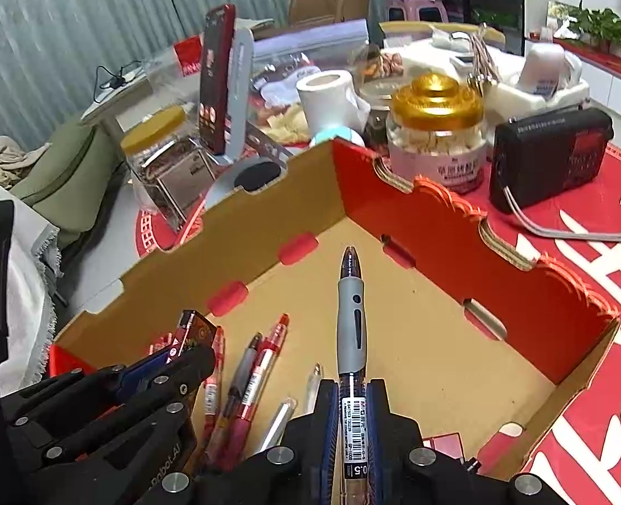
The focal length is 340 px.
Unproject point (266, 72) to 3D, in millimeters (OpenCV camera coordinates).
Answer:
(-67, -253, 426)

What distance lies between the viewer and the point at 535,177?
0.26m

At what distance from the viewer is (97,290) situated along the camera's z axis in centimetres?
114.3

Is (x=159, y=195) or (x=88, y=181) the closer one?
(x=159, y=195)

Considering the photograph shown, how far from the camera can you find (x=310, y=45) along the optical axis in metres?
0.40

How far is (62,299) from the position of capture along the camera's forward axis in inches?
45.23

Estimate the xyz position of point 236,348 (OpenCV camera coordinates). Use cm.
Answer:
(-6.1, 7.6, 26.2)

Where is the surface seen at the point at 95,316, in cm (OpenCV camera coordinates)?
(-17.2, 4.3, 22.7)

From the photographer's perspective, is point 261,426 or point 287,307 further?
point 287,307

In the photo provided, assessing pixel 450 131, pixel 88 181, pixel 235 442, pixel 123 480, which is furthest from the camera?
pixel 88 181

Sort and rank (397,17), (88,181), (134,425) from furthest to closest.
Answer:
(397,17) > (88,181) > (134,425)

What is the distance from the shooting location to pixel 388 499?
0.189 feet

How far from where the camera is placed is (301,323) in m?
0.26

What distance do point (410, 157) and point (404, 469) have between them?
28.6cm

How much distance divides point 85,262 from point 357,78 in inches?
56.87

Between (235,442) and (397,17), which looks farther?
(397,17)

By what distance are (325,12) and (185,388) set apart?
5.577 ft

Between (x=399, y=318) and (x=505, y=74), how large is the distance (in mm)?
264

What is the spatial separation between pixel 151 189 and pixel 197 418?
1.166 ft

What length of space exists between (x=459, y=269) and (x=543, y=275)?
71mm

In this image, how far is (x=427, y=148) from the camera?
288mm

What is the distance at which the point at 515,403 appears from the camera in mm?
173

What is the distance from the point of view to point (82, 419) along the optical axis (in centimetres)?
12.1
